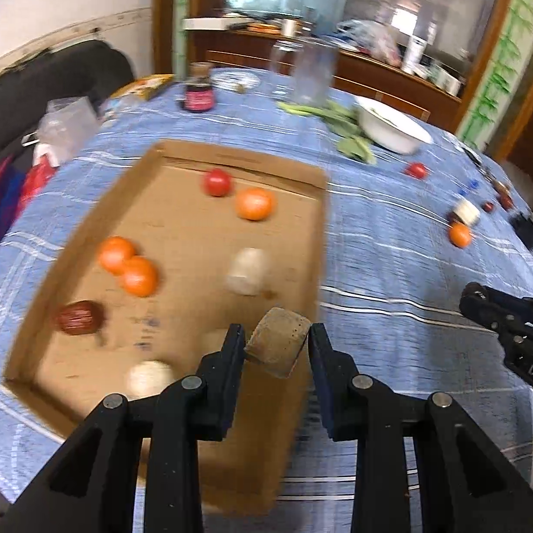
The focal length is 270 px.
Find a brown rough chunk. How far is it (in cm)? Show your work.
Position in the image: (277, 349)
Edges: (263, 369), (294, 311)
Span in the image = sqrt((294 - 263)^2 + (369 - 311)^2) = 66 px
Real span ≈ 2.8 cm
Depth = focal length * real span / span in the image = 270 * 2.8 / 66 = 11.5 cm
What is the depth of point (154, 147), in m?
0.267
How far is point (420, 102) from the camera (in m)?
0.775
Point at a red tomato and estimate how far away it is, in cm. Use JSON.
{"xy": [218, 182], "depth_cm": 25.8}
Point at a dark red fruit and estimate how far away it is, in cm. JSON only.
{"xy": [79, 317], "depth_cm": 15.5}
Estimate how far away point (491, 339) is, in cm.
22.1
